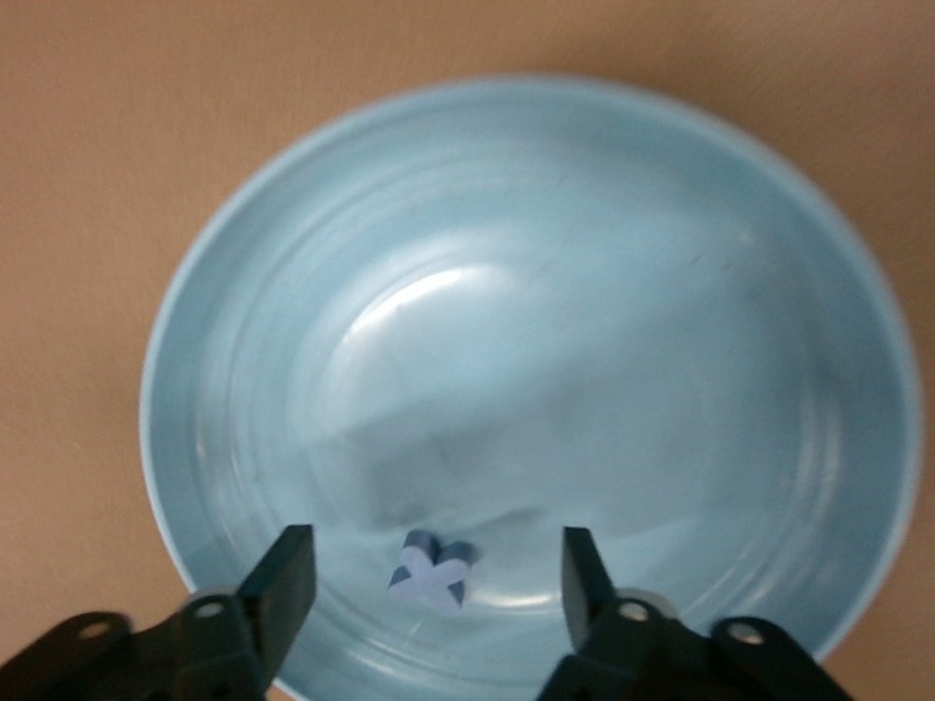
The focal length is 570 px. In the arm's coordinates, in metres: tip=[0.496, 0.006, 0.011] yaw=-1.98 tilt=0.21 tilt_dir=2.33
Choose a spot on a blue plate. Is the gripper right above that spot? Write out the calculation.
Blue plate: pixel (658, 292)
Where the gripper would land: (440, 550)
Gap right in the image ≈ 0.061 m
Gap up in the image ≈ 0.079 m
Image right, in the arm's axes = (cos(yaw), sin(yaw)) = (cos(-1.98), sin(-1.98)) = (-0.398, -0.917)
Image up, in the arm's axes = (-sin(yaw), cos(yaw)) = (0.917, -0.398)
Move = gap right * image right + gap up * image up = 0.061 * (-0.398, -0.917) + 0.079 * (0.917, -0.398) = (0.048, -0.087) m
Goal = tip + move = (0.496, 0.006) + (0.048, -0.087) = (0.544, -0.081) m
Length of the move = sqrt(0.048^2 + (-0.087)^2) = 0.099 m
Lined up (within 0.02 m)? 0.099 >= 0.02, so no
